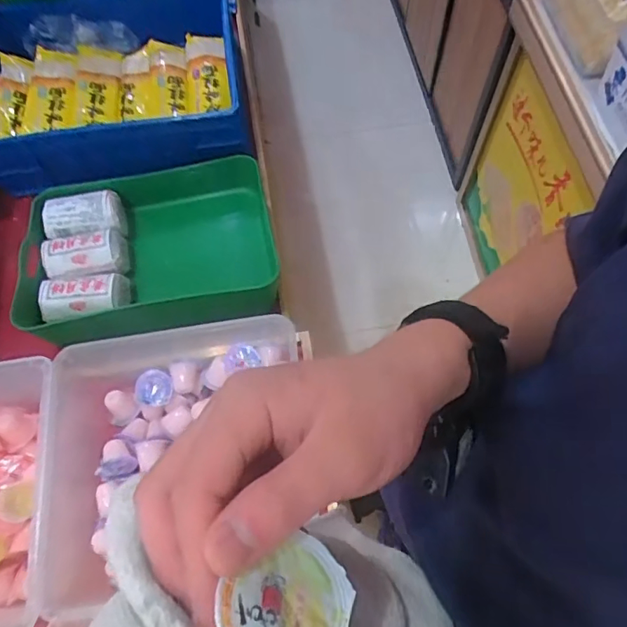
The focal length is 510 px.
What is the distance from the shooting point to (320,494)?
0.592 ft

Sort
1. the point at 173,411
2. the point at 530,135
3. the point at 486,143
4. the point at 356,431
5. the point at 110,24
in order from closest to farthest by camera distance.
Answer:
the point at 356,431, the point at 173,411, the point at 110,24, the point at 530,135, the point at 486,143

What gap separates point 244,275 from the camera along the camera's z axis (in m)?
0.89

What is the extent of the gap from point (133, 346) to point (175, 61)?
24.98 inches

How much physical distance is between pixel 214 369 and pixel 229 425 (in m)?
0.51

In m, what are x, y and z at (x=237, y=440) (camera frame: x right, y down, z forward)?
(-0.028, 0.046, 0.184)

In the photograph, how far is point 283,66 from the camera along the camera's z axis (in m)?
2.17

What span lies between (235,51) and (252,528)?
0.98 m

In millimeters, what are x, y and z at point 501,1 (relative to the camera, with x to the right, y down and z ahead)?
(552, -918, 1499)

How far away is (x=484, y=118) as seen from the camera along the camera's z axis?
1.39 metres

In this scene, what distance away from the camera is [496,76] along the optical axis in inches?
49.15

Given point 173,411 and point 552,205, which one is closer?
point 173,411

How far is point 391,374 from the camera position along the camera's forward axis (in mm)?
219

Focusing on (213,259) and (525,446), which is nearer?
(525,446)

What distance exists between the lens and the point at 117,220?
871mm

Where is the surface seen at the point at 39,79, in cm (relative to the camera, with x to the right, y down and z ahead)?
(-51.5, -44.0, 95.8)

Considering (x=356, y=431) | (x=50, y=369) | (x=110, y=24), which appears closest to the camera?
(x=356, y=431)

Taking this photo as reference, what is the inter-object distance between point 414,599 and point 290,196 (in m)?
1.72

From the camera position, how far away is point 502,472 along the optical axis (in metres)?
0.26

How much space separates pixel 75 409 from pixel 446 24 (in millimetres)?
1508

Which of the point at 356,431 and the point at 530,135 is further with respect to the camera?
the point at 530,135

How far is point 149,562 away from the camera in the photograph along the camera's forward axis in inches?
7.18

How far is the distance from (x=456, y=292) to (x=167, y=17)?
1.08 metres
